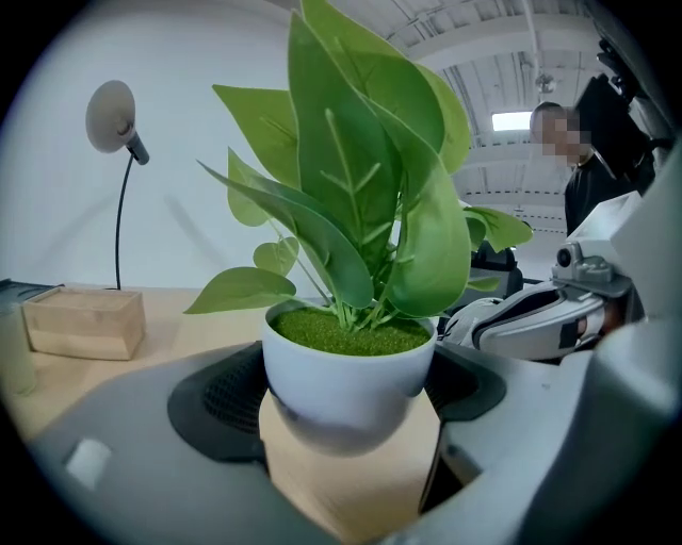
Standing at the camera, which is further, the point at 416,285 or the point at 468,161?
the point at 468,161

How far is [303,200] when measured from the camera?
76 mm

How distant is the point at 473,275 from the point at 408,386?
3.281 feet

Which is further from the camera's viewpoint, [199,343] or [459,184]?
[459,184]

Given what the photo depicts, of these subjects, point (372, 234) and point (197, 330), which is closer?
point (372, 234)

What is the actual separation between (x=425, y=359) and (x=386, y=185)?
0.298ft

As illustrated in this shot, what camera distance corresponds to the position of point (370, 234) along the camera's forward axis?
0.270 feet

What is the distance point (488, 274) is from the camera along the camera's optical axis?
73.7 cm

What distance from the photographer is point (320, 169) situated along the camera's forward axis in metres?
0.068

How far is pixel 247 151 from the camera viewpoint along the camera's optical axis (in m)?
0.546

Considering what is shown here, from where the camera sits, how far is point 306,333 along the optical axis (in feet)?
0.310

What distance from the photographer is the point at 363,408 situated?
0.208 ft

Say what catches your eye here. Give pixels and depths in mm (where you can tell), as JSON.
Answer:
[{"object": "small white pot", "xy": [346, 376], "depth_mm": 60}, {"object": "person", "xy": [597, 161]}]

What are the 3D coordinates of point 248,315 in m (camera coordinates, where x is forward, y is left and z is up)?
(0.381, 0.247, -0.120)

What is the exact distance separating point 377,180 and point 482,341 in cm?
13.2

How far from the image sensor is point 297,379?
6.6cm

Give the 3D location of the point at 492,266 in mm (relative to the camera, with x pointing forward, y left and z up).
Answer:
(736, -872, 21)

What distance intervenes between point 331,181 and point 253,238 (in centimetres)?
69.0
